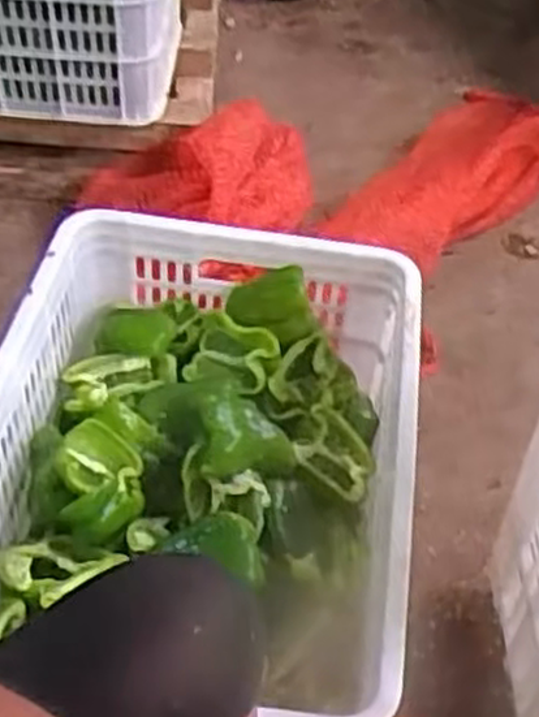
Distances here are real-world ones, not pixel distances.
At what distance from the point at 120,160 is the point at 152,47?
0.16 meters

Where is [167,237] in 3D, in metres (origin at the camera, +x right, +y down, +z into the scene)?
(-0.098, -0.115, 0.954)

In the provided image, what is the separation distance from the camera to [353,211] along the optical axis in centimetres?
134.3

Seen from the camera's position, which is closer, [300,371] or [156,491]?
[156,491]

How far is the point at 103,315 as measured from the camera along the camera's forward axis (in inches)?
38.68

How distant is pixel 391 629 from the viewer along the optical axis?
65.8cm

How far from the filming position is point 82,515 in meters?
0.78

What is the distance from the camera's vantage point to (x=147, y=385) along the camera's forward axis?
90.9cm

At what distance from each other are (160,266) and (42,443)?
222mm

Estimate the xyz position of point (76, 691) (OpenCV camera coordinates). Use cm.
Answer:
(-8.5, 14.8, 42.1)

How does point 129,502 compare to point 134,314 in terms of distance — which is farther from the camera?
point 134,314

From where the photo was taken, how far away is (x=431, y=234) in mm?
1342

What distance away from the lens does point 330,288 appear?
3.207 ft

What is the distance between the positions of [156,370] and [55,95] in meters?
0.49

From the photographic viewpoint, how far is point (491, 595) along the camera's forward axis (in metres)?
0.99

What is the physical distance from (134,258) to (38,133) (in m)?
0.41

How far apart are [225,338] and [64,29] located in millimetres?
473

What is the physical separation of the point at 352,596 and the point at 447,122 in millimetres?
995

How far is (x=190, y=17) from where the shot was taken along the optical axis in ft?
5.19

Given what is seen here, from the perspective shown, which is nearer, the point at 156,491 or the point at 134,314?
the point at 156,491

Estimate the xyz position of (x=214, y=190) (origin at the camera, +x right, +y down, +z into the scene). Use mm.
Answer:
(-70, -217, 1288)
